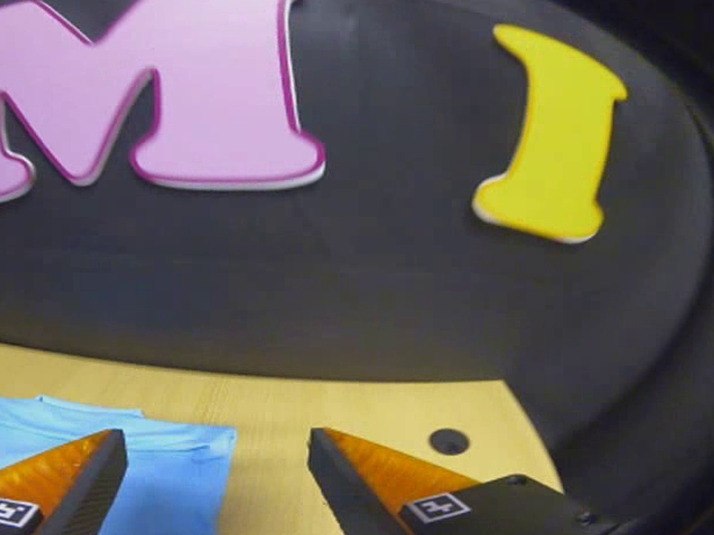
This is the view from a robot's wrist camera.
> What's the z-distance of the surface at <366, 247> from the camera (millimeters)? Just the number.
364
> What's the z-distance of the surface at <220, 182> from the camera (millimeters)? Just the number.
289
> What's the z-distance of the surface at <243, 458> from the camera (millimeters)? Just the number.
358
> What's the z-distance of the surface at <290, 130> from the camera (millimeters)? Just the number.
281
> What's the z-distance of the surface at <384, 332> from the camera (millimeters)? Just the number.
446
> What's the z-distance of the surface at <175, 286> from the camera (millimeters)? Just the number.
343
